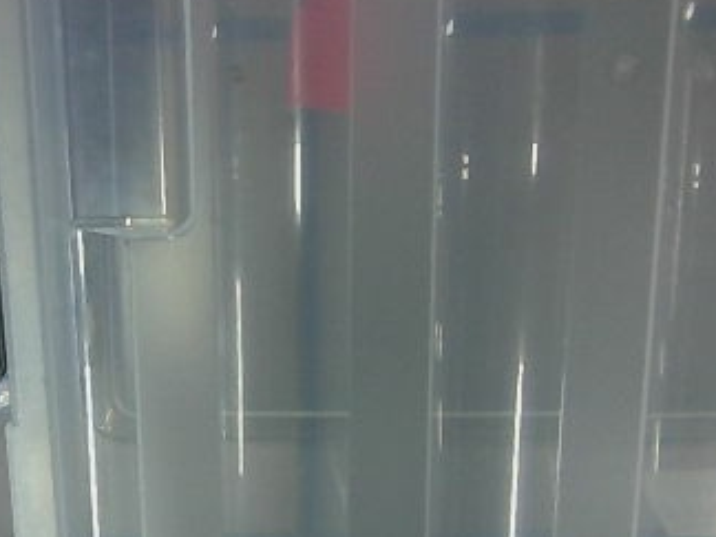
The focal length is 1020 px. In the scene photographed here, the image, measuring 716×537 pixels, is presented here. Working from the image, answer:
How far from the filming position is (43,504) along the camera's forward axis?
0.291 metres

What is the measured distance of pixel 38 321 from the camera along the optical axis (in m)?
0.282

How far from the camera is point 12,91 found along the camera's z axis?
10.70 inches

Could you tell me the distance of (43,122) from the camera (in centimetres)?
28.3
